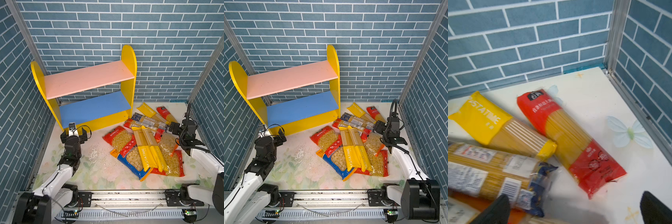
How far does the camera sit from the dark-blue at <478, 169>? Report lengths in inches. Digits only.
Answer: 8.9
Which way is the dark-blue at <478, 169>, left or right of the gripper jaws?
Answer: left
